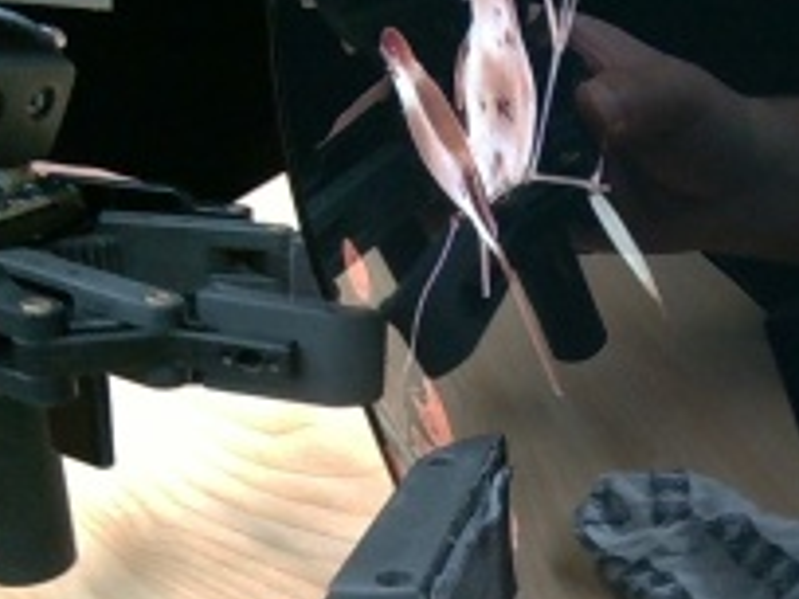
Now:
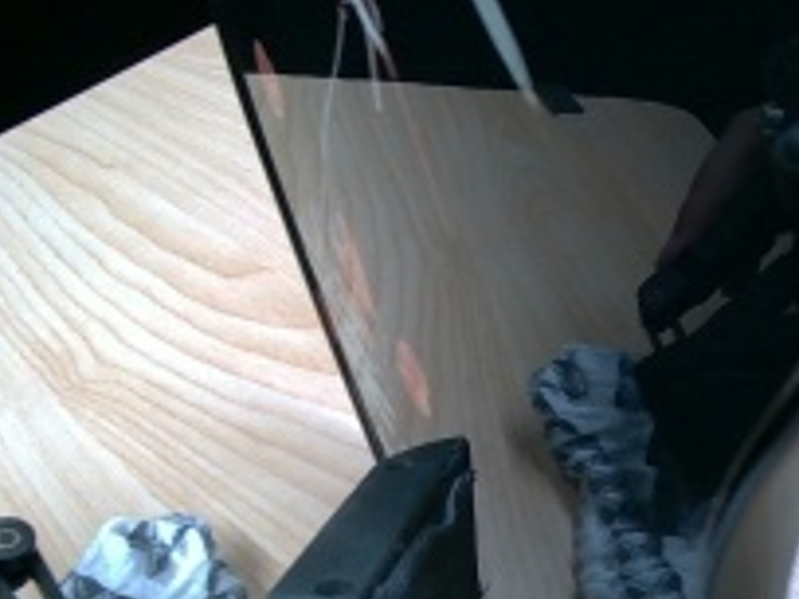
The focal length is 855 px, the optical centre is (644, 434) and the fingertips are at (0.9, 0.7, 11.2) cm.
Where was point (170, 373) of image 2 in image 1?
[227, 529]
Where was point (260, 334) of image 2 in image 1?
[311, 486]
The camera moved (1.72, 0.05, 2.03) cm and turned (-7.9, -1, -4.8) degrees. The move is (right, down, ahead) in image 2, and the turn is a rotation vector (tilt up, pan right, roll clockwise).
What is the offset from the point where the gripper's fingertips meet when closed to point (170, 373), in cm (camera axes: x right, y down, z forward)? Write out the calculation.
Match in image 1: (227, 529)
Lens distortion: small
Without the rotation = (227, 529) rotated by (7.9, 1, 4.8) degrees = (245, 376)
Disparity in x = 245 − 170 = 75 px
Pixels from centre = 245 − 644 = -399 px
Depth = (focal length × move right − pixels from centre × move ahead) ÷ disparity = (855 × 1.72 − (-399) × 2.03) ÷ 75 = (1470.6 − (-809.97)) ÷ 75 = 2280.57 ÷ 75 = 30.4 cm
Right of the camera = (x − centre x) × depth ÷ focal length = (170 − 644) × 30.4 ÷ 855 = -16.9 cm
Down from the camera = (y − centre y) × depth ÷ focal length = (373 − 434) × 30.4 ÷ 855 = -2.2 cm
Offset = (right, down, depth) − fingertips = (-16.9, -2.2, 30.4) − (0.9, 0.7, 11.2) = (-17.8, -2.9, 19.2) cm
If I closed now, would that point be between the fingertips? no
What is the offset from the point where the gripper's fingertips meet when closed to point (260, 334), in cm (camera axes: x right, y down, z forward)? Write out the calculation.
Match in image 1: (311, 486)
Lens distortion: small
Without the rotation = (311, 486) rotated by (7.9, 1, 4.8) degrees = (329, 341)
Disparity in x = 329 − 260 = 69 px
Pixels from centre = 329 − 644 = -315 px
Depth = (focal length × move right − pixels from centre × move ahead) ÷ disparity = (855 × 1.72 − (-315) × 2.03) ÷ 69 = (1470.6 − (-639.45)) ÷ 69 = 2110.05 ÷ 69 = 30.6 cm
Right of the camera = (x − centre x) × depth ÷ focal length = (260 − 644) × 30.6 ÷ 855 = -13.7 cm
Down from the camera = (y − centre y) × depth ÷ focal length = (334 − 434) × 30.6 ÷ 855 = -3.6 cm
Offset = (right, down, depth) − fingertips = (-13.7, -3.6, 30.6) − (0.9, 0.7, 11.2) = (-14.6, -4.3, 19.4) cm
If I closed now, would that point be between the fingertips? no
